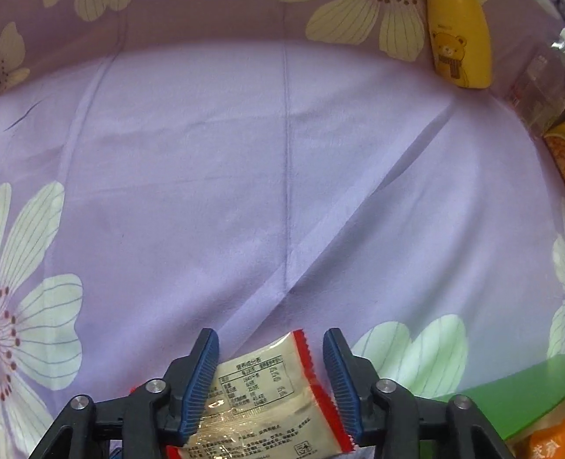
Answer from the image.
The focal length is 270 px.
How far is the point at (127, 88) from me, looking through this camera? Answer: ~6.9 in.
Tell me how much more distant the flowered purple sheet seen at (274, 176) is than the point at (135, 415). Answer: ~3.8 in.
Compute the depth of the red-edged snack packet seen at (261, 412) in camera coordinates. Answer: ~4.0 in.
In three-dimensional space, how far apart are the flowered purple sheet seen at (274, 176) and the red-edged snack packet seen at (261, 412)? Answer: ~4.8 in.
